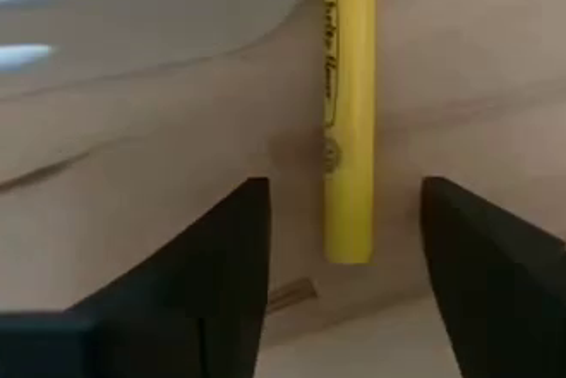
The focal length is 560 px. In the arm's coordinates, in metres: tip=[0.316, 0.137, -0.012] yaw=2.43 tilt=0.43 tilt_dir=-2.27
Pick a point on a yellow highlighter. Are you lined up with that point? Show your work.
Yellow highlighter: at (345, 122)
Where the gripper would land: (350, 206)
Gap right in the image ≈ -0.001 m
Gap up in the image ≈ 0.016 m
Image right, in the arm's axes = (cos(yaw), sin(yaw)) = (cos(2.43), sin(2.43)) = (-0.757, 0.653)
Image up, in the arm's axes = (-sin(yaw), cos(yaw)) = (-0.653, -0.757)
Move = gap right · image right + gap up · image up = -0.001 · (-0.757, 0.653) + 0.016 · (-0.653, -0.757) = (-0.010, -0.013) m
Target = tip + move = (0.316, 0.137) + (-0.010, -0.013) = (0.306, 0.124) m
Distance to move = √((-0.010)² + (-0.013)²) = 0.016 m
Lined up (within 0.02 m)? 0.016 < 0.02, so yes
